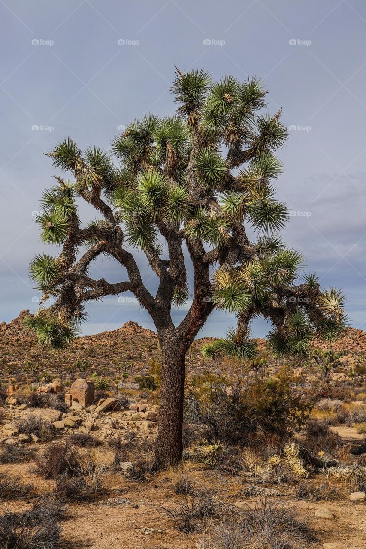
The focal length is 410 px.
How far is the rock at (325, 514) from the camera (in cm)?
631.2
